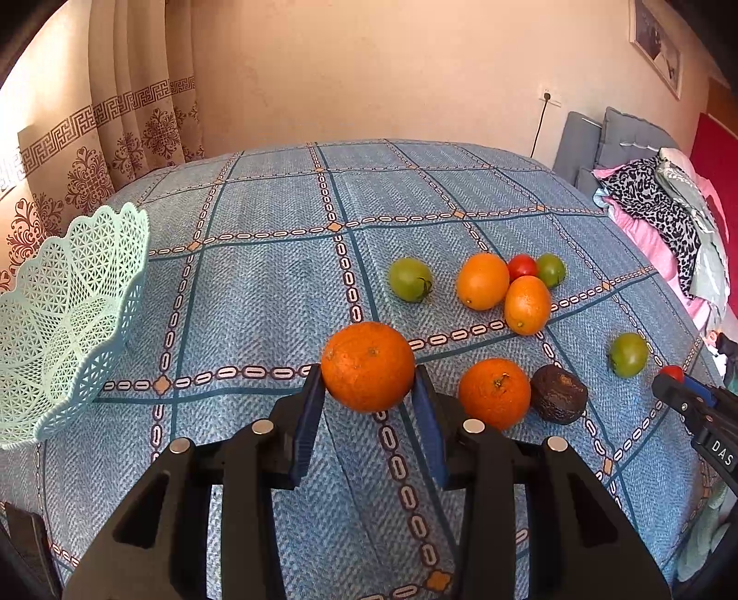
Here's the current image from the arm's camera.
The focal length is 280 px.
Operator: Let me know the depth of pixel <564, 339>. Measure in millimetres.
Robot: Its depth is about 171 millimetres.
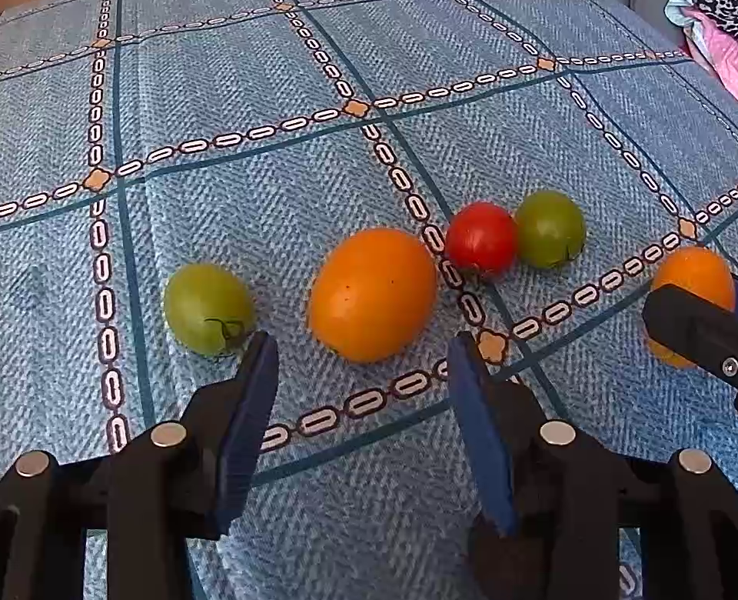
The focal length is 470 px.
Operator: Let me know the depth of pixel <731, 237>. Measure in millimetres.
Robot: Its depth is about 187 millimetres.
